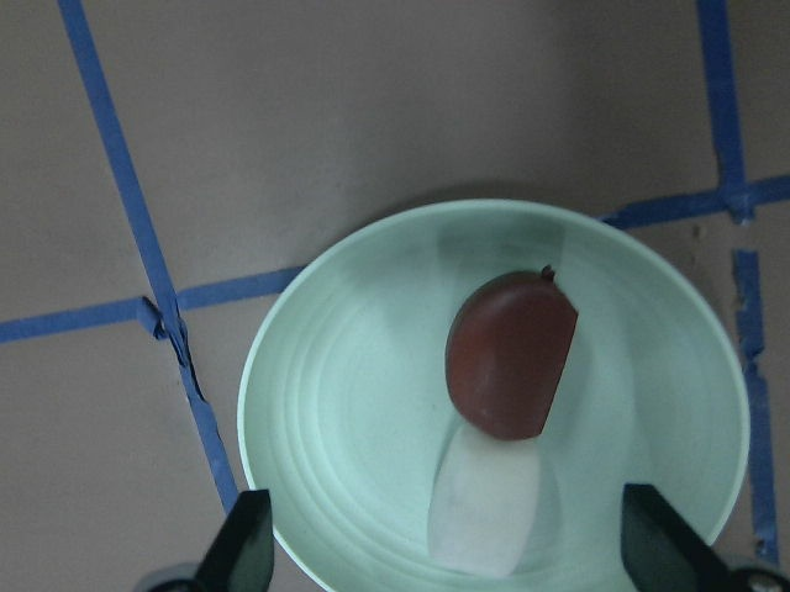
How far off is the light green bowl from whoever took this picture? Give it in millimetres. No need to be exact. 250
